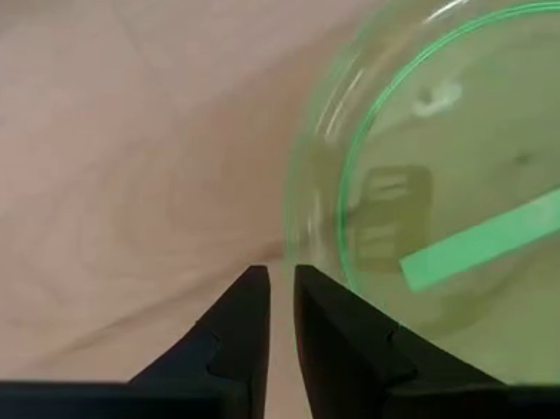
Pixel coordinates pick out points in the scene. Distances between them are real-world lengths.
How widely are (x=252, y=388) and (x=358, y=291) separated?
0.085m

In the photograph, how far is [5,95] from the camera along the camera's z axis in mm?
124

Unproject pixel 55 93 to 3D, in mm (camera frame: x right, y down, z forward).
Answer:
(-63, -33, 125)

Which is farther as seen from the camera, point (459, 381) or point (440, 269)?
point (440, 269)

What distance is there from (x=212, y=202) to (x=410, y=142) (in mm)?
59

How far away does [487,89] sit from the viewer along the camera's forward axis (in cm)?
13.6

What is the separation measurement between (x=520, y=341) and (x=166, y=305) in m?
0.110

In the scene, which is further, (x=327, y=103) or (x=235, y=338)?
(x=327, y=103)

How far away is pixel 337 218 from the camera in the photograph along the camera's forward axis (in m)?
0.139

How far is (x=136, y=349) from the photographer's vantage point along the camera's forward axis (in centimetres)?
13.9

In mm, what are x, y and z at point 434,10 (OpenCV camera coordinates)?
(42, -55, 131)

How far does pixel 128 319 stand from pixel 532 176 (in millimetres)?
127

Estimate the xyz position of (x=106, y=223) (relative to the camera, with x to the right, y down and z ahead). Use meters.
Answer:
(-0.051, 0.004, 0.132)

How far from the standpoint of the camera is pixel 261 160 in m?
0.134

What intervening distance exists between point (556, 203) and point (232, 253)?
0.097 m

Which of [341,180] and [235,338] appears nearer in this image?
[235,338]

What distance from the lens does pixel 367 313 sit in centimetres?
8.1

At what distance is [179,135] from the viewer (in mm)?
130

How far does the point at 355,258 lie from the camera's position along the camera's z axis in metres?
0.141

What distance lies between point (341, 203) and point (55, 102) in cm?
8.7

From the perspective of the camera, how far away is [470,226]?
14.3cm
